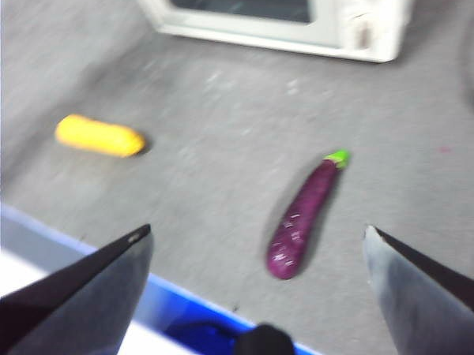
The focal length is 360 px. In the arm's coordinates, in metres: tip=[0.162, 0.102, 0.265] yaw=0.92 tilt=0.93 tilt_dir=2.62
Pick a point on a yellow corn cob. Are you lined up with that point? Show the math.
Yellow corn cob: at (77, 132)
Spot straight below the gripper: (300, 325)
Offset right in the picture ~ -0.287 m
Offset up in the picture ~ 0.243 m
Picture right, in the arm's axes = (cos(yaw), sin(yaw)) = (cos(0.92), sin(0.92)) = (0.606, 0.796)
Picture up, in the arm's axes = (-sin(yaw), cos(yaw)) = (-0.796, 0.606)
Move = offset right * picture right + offset up * picture up = -0.287 * (0.606, 0.796) + 0.243 * (-0.796, 0.606) = (-0.367, -0.081) m
New position = tip + move = (0.162, 0.102) + (-0.367, -0.081) = (-0.205, 0.021) m
Length of the move = sqrt((-0.367)**2 + (-0.081)**2) = 0.376 m
Lined up (within 0.02 m)? 0.376 >= 0.02, so no
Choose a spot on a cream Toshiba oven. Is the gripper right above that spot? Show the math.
Cream Toshiba oven: at (353, 17)
Spot straight below the gripper: (300, 325)
Offset right in the picture ~ 0.083 m
Offset up in the picture ~ 0.304 m
Picture right, in the arm's axes = (cos(yaw), sin(yaw)) = (cos(0.92), sin(0.92)) = (0.606, 0.796)
Picture up, in the arm's axes = (-sin(yaw), cos(yaw)) = (-0.796, 0.606)
Move = offset right * picture right + offset up * picture up = 0.083 * (0.606, 0.796) + 0.304 * (-0.796, 0.606) = (-0.192, 0.250) m
New position = tip + move = (0.162, 0.102) + (-0.192, 0.250) = (-0.030, 0.352) m
Length of the move = sqrt((-0.192)**2 + 0.250**2) = 0.315 m
Lined up (within 0.02 m)? 0.315 >= 0.02, so no
